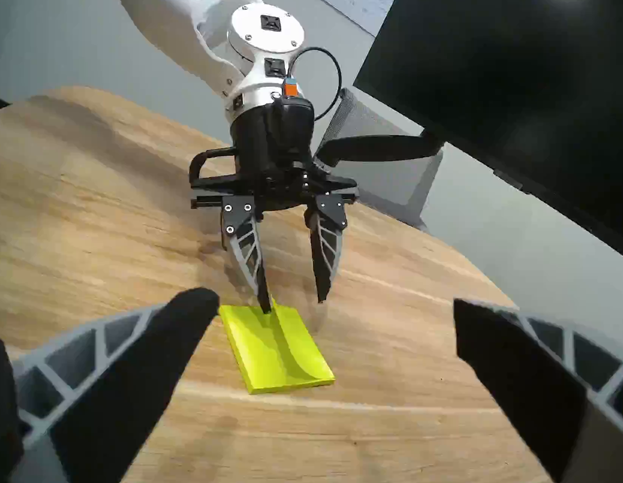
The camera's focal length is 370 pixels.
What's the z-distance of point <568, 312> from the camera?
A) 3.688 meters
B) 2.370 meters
B
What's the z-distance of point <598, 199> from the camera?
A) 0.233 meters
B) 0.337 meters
B
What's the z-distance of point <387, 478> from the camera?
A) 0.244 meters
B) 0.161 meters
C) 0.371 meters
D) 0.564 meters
A
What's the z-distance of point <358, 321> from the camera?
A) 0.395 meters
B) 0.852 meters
A
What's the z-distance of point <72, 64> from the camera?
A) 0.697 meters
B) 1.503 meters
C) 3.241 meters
B
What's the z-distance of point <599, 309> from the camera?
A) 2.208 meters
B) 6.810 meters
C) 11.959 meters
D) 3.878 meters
A
